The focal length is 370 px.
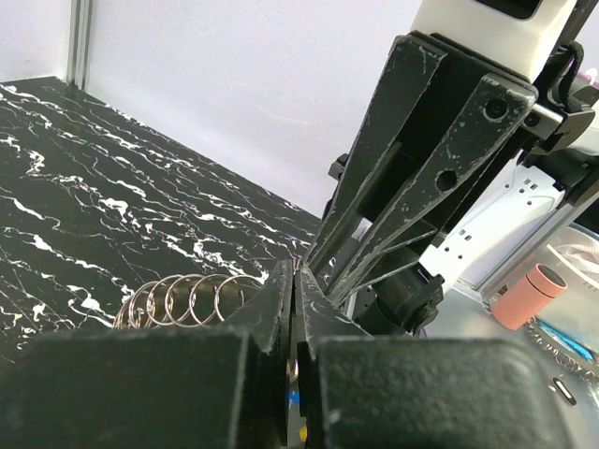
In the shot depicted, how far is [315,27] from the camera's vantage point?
0.65 m

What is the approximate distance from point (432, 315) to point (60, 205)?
1.718 ft

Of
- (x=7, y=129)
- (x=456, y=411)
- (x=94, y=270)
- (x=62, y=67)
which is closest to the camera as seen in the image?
(x=456, y=411)

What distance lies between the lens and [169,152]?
0.72 m

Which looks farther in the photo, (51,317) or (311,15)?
(311,15)

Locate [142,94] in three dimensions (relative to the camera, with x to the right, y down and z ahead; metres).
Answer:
(-0.347, -0.292, 0.796)

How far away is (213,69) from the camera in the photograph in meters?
0.73

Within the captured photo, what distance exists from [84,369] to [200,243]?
1.786ft

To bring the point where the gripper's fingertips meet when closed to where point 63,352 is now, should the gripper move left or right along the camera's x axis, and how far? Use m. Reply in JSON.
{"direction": "left", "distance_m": 0.020}

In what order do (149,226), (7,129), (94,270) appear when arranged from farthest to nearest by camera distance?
(7,129), (149,226), (94,270)

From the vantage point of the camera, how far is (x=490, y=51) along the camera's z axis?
0.476 feet

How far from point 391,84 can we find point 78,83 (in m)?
0.88

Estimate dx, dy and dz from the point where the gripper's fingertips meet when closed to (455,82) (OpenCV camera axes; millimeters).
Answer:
(66, -79, 1)

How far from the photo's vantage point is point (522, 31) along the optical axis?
0.14 m

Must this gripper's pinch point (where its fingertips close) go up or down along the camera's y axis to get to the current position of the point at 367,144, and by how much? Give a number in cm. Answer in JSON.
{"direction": "up", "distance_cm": 5.7}

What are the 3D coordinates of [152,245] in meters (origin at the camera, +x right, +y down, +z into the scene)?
(-0.210, 0.025, 0.514)

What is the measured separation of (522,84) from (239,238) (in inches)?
20.05

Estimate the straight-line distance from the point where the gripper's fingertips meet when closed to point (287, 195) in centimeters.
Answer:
64.3

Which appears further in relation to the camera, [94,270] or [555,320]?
[555,320]

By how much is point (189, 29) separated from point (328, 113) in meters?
0.32

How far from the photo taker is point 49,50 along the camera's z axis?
0.73 metres

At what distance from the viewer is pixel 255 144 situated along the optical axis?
0.78 metres

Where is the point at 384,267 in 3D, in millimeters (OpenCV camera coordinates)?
(44, 21, 194)

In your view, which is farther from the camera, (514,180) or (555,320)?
(555,320)

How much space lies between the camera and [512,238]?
0.75 meters

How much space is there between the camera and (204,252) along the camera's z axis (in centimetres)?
54.9

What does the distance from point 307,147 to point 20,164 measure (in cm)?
48.8
